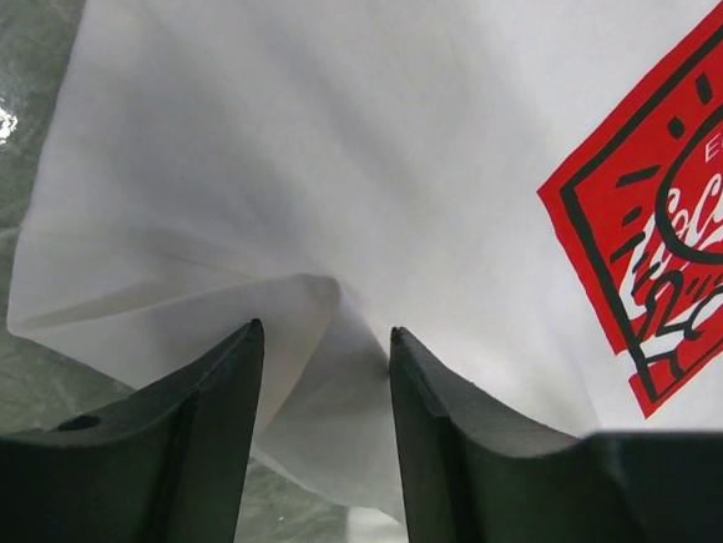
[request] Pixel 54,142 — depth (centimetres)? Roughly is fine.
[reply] 12 centimetres.
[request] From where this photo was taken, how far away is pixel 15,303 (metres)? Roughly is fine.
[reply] 0.13 metres.
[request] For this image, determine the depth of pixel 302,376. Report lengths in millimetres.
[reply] 174 millimetres.
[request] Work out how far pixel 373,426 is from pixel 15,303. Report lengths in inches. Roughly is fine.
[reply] 5 inches.
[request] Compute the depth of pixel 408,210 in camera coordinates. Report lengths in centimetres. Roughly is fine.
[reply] 17 centimetres.
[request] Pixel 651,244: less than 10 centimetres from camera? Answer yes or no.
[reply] No.
